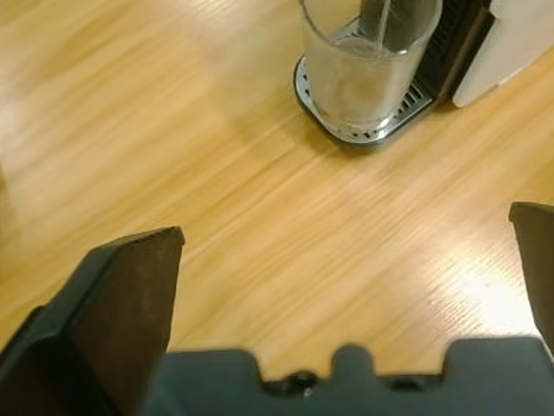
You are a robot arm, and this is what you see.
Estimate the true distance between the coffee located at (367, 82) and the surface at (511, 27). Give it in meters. Around 0.088 m.
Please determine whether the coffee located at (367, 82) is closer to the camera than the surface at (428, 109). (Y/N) Y.
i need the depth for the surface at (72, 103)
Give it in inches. The surface at (72, 103) sits about 13.5 in away.
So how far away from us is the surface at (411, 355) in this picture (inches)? That's 10.5 in.
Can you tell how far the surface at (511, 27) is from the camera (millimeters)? Estimated at 236 mm.
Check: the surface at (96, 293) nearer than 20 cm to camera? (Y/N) Y.
